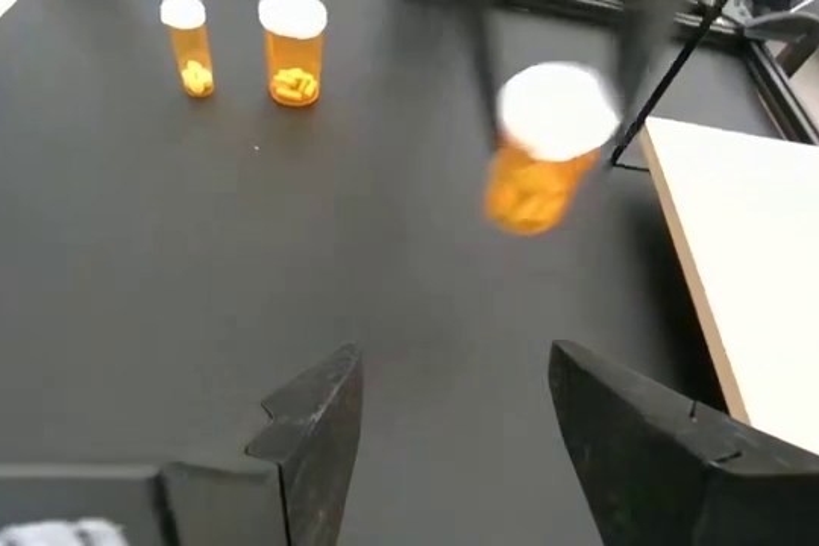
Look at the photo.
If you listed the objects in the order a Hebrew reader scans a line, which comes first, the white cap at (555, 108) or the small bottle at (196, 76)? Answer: The white cap.
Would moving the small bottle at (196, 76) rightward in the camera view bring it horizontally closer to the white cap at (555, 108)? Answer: Yes.
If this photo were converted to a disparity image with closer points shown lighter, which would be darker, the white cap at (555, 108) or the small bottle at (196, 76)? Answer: The small bottle.
